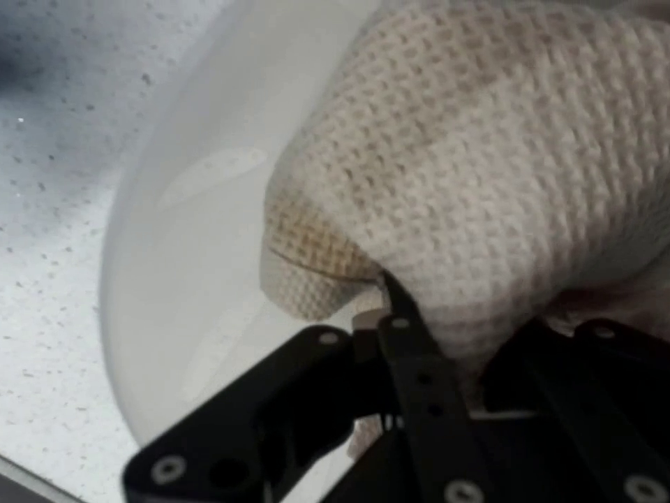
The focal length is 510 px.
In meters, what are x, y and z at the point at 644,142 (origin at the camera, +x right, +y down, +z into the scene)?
(0.064, -0.023, 0.106)

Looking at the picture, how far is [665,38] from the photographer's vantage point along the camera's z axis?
0.102 metres

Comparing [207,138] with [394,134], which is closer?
[394,134]

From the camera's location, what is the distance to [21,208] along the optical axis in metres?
0.186

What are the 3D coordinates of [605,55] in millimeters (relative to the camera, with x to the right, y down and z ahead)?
(55, -40, 104)

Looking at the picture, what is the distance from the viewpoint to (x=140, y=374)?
0.230 m

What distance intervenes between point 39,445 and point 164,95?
0.196 m

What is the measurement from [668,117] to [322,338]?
0.087 metres

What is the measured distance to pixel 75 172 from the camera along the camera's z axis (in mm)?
178

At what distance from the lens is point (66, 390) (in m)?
0.235

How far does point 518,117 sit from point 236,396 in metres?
0.083

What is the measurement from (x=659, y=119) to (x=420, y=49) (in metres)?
0.052

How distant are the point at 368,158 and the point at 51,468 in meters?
0.250

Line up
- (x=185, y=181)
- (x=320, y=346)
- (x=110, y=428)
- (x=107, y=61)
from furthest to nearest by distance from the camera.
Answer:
(x=110, y=428) → (x=185, y=181) → (x=107, y=61) → (x=320, y=346)

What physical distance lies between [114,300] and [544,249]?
0.168 meters

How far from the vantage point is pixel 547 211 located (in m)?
0.109

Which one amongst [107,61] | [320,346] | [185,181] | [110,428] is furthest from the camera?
[110,428]

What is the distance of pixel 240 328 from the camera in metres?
0.216

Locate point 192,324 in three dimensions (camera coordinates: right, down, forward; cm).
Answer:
(-6.0, 3.1, 21.4)

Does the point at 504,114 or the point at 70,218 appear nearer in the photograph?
the point at 504,114

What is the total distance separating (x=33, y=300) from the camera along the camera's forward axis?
208 mm

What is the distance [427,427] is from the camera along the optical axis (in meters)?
0.083

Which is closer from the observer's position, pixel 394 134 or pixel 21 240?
pixel 394 134
